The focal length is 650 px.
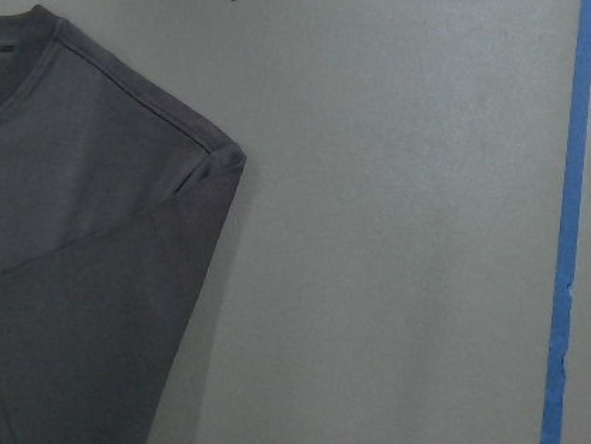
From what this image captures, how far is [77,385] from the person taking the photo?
354 millimetres

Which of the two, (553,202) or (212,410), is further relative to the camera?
(553,202)

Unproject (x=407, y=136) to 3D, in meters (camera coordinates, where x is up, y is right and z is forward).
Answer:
(0.050, 0.066, 0.384)

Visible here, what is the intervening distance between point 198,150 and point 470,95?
164 mm

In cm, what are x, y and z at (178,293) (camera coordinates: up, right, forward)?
(-4.0, -6.5, 36.4)

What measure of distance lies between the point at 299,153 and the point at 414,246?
0.281 feet

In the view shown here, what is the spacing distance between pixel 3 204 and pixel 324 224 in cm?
18.8

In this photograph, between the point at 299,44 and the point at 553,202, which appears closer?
the point at 553,202

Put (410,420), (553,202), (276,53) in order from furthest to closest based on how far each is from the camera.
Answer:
(276,53) → (553,202) → (410,420)

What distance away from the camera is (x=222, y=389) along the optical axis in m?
0.353

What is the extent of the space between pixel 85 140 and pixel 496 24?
0.846 ft

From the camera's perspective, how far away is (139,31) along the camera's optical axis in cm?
40.3

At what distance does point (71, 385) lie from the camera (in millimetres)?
355

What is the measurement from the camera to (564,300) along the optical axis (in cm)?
36.1

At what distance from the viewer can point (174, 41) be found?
15.79 inches

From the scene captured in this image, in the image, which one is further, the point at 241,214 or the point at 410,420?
the point at 241,214

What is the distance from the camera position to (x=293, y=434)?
1.140 ft

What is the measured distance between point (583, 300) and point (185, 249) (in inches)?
8.66

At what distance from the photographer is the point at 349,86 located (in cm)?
39.2

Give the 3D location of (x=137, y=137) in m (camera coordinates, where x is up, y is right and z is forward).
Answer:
(0.050, -0.094, 0.386)

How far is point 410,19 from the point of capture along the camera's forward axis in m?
0.401

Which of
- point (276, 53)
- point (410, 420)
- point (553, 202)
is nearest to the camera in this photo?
point (410, 420)

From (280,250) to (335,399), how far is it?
0.282ft
